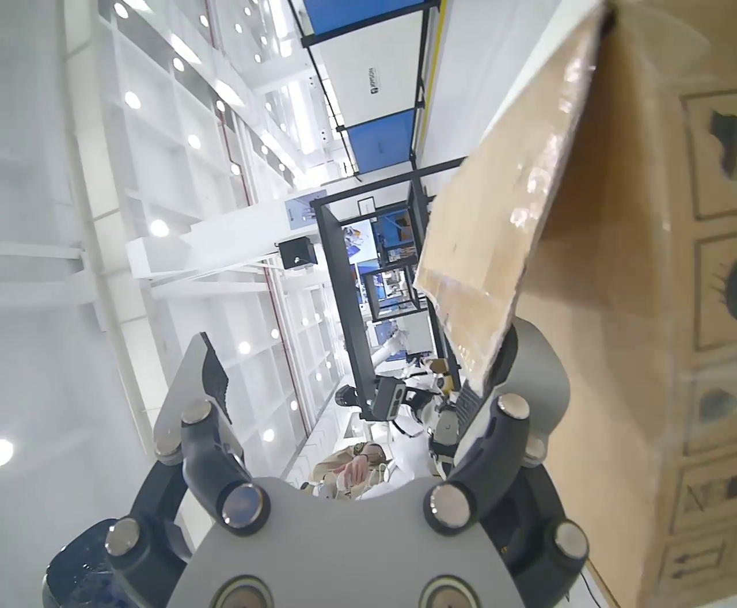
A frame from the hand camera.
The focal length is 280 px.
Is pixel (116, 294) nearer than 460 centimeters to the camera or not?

Yes.

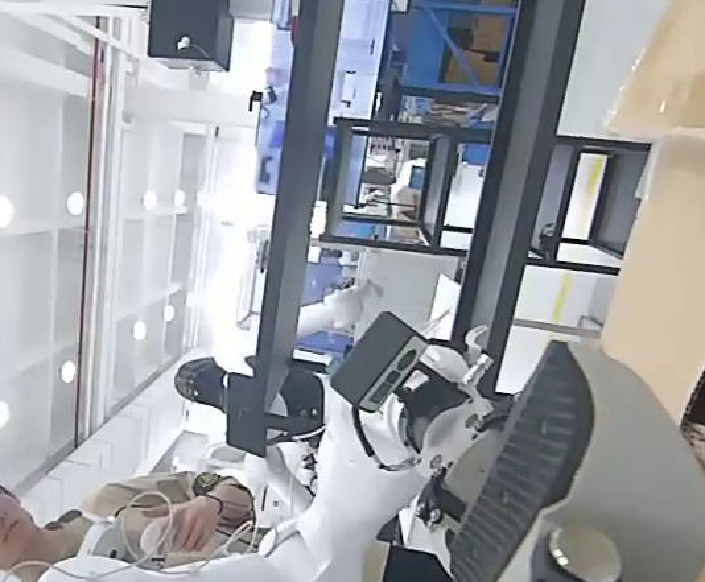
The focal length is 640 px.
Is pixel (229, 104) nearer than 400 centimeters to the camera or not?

No.

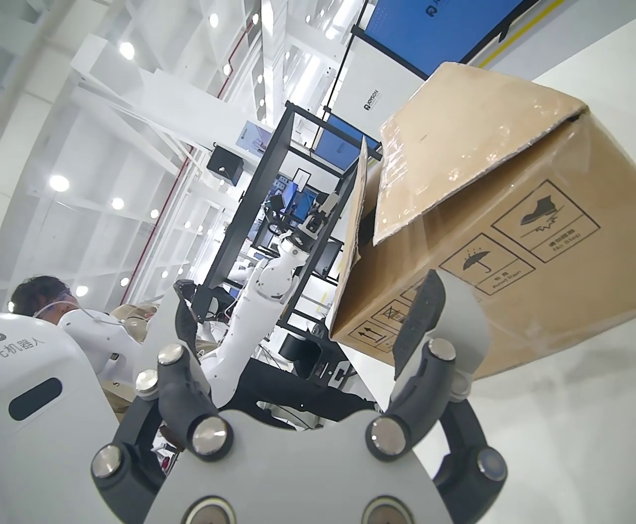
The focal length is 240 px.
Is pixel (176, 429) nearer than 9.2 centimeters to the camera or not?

Yes.

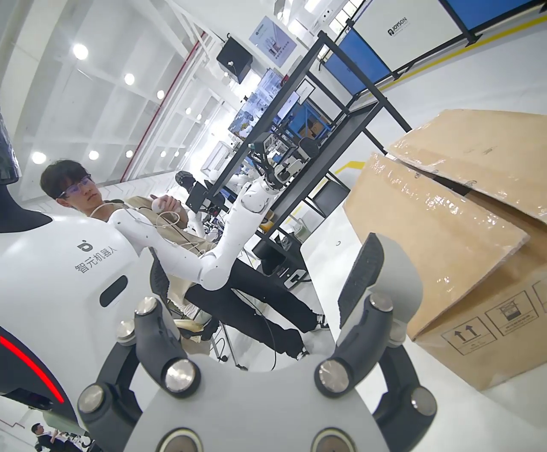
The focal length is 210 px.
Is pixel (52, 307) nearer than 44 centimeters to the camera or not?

Yes.

